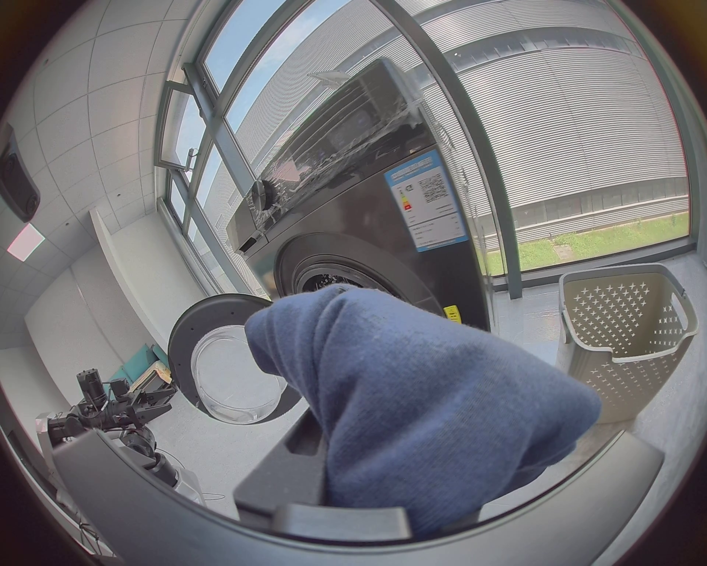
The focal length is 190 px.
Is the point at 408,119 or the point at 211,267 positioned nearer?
the point at 408,119

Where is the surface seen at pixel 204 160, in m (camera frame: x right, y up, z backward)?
(-1.592, 1.303, -1.496)

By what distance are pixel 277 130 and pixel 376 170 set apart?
1.353 m

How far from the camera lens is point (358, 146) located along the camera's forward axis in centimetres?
19.3

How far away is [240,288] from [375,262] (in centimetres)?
276.0

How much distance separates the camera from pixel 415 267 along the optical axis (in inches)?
10.24

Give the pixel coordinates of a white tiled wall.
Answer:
(95, 147)

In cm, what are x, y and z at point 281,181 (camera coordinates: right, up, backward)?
(-12.2, 16.8, -28.7)

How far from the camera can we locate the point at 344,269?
0.340 meters

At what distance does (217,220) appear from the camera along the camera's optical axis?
2.053m

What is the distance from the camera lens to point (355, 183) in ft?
0.758

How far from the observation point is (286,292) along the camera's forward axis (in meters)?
0.515

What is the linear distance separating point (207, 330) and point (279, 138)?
1.299m

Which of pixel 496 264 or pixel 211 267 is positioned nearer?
pixel 496 264

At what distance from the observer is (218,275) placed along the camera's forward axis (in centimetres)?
296.5

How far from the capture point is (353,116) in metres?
0.178

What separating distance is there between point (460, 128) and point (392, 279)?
761 mm

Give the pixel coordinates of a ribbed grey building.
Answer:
(590,124)

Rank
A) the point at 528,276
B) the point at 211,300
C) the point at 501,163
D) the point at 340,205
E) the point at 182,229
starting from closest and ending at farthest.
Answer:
the point at 340,205 < the point at 211,300 < the point at 501,163 < the point at 528,276 < the point at 182,229
